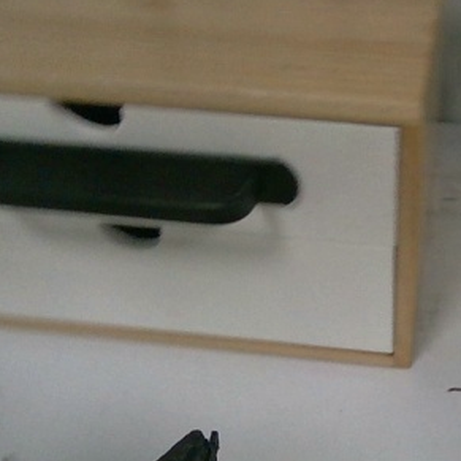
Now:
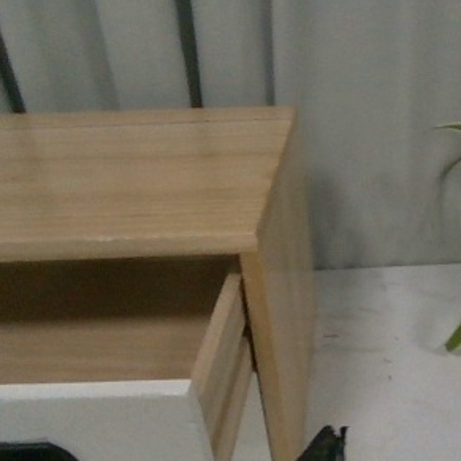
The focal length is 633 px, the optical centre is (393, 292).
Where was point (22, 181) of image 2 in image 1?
[160, 7]
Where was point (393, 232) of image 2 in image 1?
out of view
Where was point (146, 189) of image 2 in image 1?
[294, 32]
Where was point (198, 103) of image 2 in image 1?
out of view
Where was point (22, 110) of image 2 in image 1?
out of view
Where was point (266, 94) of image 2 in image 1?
out of view
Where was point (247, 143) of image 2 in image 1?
out of view
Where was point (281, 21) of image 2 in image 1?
out of view
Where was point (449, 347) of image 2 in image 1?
out of view
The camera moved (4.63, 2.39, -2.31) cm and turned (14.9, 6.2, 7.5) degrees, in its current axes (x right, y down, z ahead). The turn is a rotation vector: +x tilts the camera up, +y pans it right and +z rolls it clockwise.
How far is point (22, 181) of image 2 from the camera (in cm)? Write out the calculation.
In image 1: (160, 7)
Lens distortion: small
With the camera's turn undone = (160, 7) rotated by (-14.9, -6.2, -7.5) degrees = (75, 214)
Shift in x = 75 - 22 = 53 px
Pixels from centre = 75 - 393 = -318 px
Depth = (focal length * move right - pixels from centre * move ahead) / shift = (633 * 4.63 - (-318) * (-2.31)) / 53 = (2930.79 - 734.58) / 53 = 2196.21 / 53 = 41.4 cm
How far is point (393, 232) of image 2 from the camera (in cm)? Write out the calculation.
In image 1: out of view, so can't triangulate
Estimated depth ≈ 69.7 cm
